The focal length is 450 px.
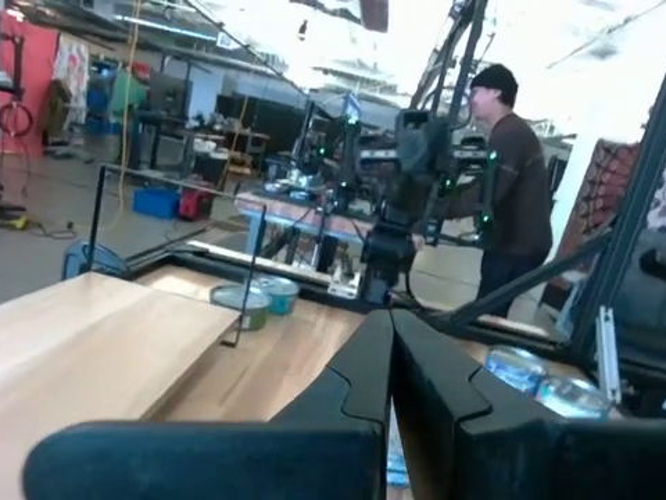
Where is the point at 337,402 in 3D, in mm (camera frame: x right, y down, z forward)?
(1, 21, 62)

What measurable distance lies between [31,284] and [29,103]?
2489mm

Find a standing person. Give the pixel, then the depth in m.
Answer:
[512,172], 1.712 m

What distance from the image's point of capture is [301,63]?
4286 mm

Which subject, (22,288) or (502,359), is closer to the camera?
(502,359)

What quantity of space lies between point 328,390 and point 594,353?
80.1 centimetres

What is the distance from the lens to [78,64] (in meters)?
4.409

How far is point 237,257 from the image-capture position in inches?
33.91

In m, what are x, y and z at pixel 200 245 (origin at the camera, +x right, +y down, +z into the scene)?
(-0.257, -0.009, 0.887)

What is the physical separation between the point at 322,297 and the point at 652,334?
2519 millimetres

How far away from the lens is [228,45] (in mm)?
4290

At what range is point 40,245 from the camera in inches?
123.33

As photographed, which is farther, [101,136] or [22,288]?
[101,136]

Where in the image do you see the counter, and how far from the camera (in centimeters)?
(32, 349), 37.7 centimeters

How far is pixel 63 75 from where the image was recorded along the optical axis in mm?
4376

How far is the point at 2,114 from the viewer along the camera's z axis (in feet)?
12.864

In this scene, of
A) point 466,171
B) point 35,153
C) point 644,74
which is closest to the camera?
point 466,171

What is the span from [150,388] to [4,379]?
0.099 meters

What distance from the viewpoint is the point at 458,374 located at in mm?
70
